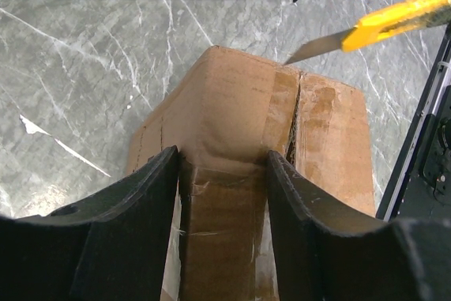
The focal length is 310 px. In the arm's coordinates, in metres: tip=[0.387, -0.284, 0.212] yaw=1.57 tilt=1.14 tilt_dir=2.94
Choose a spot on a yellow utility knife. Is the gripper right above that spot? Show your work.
Yellow utility knife: pixel (414, 14)
Where the gripper would land: (222, 157)
Error right in the picture ~ 0.077 m
Error up in the picture ~ 0.068 m
Picture right, in the arm's axes = (cos(yaw), sin(yaw)) = (cos(1.57), sin(1.57)) = (0.001, 1.000)
Picture up, in the arm's axes = (-sin(yaw), cos(yaw)) = (-1.000, 0.001)
Move = error right * picture right + error up * picture up = 0.077 * (0.001, 1.000) + 0.068 * (-1.000, 0.001) = (-0.068, 0.077) m
New position = tip + move = (0.387, -0.284) + (-0.068, 0.077) = (0.319, -0.207) m
Distance to move = sqrt((-0.068)**2 + 0.077**2) = 0.103 m
Lined up (within 0.02 m)? 0.103 >= 0.02, so no
